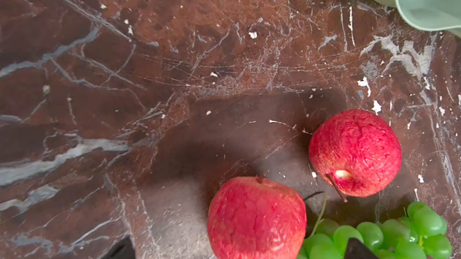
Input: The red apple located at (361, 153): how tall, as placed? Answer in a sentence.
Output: It's 57 mm tall.
